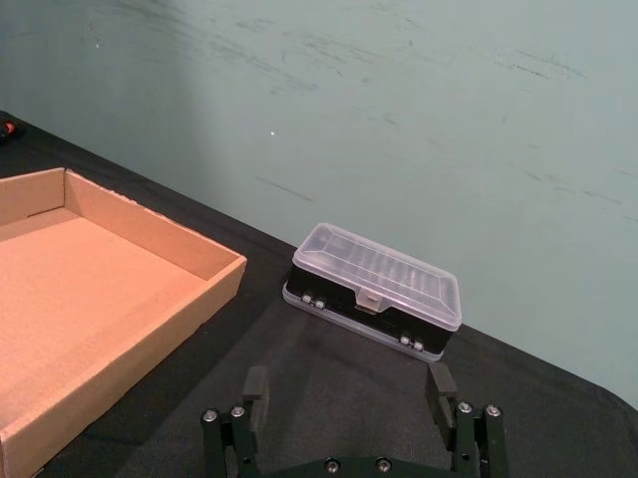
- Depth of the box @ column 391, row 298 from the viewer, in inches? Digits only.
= 13.2
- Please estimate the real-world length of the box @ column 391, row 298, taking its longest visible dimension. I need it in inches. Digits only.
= 6.0
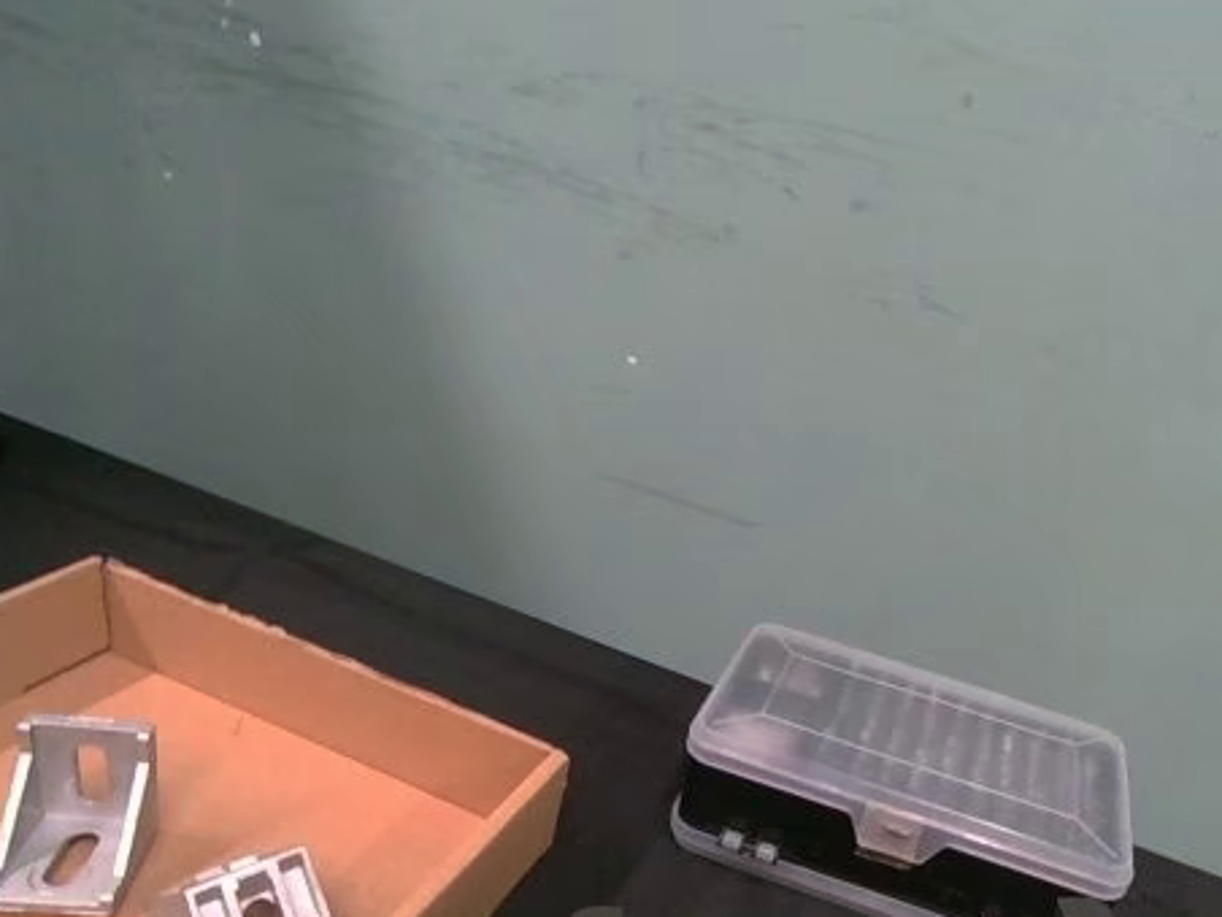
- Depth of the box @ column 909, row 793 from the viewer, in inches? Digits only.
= 14.3
